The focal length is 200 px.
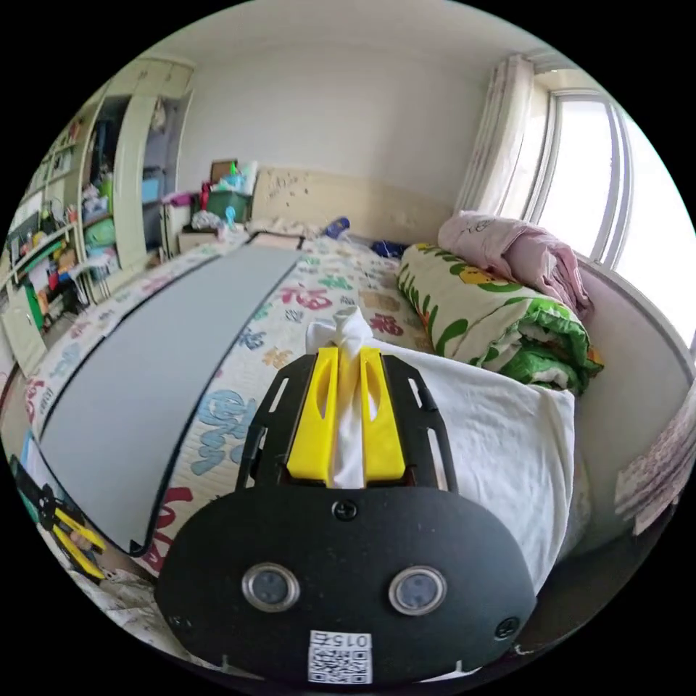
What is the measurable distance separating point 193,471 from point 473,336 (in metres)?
0.97

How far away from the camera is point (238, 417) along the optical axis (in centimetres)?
53.4

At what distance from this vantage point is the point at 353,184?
2402 millimetres

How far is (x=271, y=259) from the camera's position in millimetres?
1565

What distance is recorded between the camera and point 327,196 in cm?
252.0

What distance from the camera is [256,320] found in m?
0.89

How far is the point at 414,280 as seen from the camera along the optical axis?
1.22 metres

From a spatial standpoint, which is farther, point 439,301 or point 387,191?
point 387,191

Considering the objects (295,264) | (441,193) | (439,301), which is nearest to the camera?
(439,301)

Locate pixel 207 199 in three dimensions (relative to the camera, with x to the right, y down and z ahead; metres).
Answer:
(-2.163, -2.438, 2.164)

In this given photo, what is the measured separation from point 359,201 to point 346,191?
23.7cm

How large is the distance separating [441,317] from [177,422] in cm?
107.2

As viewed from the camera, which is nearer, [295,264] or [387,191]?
[295,264]

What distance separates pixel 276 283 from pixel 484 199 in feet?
7.43

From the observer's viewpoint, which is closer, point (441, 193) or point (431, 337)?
point (431, 337)

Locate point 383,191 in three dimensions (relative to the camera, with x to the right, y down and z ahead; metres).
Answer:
(0.541, -2.437, 2.437)

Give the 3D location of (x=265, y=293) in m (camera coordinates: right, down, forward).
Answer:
(-0.466, -0.361, 1.090)

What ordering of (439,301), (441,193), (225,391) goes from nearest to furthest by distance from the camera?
(225,391) → (439,301) → (441,193)

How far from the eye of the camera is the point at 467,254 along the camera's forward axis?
1.02 m

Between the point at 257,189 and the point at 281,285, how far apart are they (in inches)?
107.40

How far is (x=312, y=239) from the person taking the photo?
7.879 feet

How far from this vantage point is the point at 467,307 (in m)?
0.74

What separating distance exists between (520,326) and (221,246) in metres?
2.50
